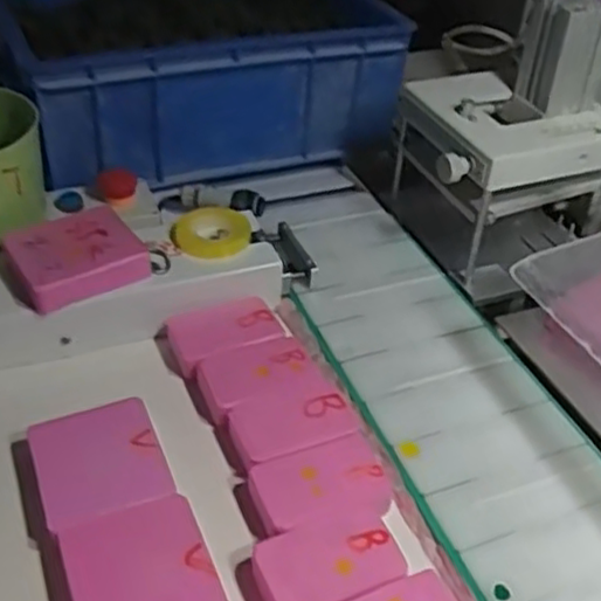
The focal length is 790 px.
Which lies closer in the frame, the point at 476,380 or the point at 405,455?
the point at 405,455

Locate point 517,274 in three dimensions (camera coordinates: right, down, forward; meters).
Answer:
(0.130, -0.016, 0.471)

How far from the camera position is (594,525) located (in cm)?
43.0

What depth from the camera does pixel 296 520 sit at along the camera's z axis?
1.341ft

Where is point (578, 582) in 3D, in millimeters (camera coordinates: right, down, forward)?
(143, 145, 402)

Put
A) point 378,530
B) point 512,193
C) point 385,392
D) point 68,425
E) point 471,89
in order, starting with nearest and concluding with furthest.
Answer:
1. point 378,530
2. point 68,425
3. point 385,392
4. point 512,193
5. point 471,89

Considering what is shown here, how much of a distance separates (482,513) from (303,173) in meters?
0.41

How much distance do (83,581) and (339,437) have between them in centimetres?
15.8

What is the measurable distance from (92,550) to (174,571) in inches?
1.82

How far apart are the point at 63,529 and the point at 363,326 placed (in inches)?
9.55

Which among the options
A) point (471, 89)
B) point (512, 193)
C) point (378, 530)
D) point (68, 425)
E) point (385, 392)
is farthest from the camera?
point (471, 89)

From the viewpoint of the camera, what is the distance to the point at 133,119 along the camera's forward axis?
2.113 ft

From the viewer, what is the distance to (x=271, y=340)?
51.6cm

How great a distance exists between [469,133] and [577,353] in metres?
0.18

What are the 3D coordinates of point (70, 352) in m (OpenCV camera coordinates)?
(-0.154, 0.035, 0.524)

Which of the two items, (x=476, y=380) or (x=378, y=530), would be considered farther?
(x=476, y=380)

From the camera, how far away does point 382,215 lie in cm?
65.8

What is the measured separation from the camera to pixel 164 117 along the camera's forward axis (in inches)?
25.79

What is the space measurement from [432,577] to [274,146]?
1.463 ft

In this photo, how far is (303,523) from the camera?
1.337 ft

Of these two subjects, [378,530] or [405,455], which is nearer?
[378,530]

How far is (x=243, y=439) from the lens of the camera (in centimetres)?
45.5

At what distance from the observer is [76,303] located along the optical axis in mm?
502
